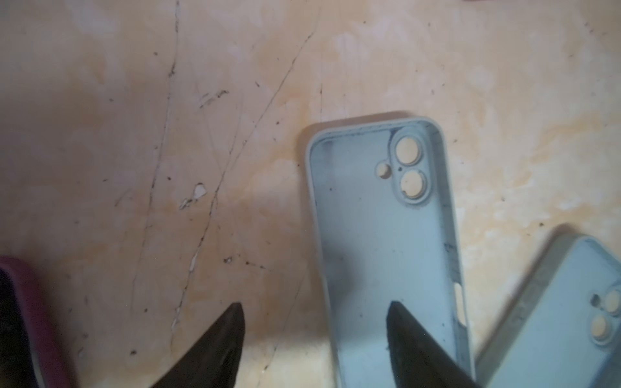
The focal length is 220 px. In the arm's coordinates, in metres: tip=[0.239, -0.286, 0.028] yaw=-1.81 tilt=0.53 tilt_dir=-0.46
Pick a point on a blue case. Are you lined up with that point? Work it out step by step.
Blue case: at (379, 242)
Spot straight below the gripper: (308, 297)
Error right in the picture: about 0.039 m
Error up in the picture: about 0.026 m
Picture right, in the arm's axes = (cos(yaw), sin(yaw)) = (cos(-1.81), sin(-1.81)) = (-0.237, -0.972)
Picture up, in the arm's axes = (-sin(yaw), cos(yaw)) = (0.972, -0.237)
Move = error right * picture right + error up * picture up = 0.039 * (-0.237, -0.972) + 0.026 * (0.972, -0.237) = (0.016, -0.044) m
New position = tip + move = (0.239, -0.286) + (0.016, -0.044) = (0.255, -0.330) m
Distance to move = sqrt(0.016^2 + (-0.044)^2) = 0.047 m
Lined up (within 0.02 m)? 0.047 >= 0.02, so no
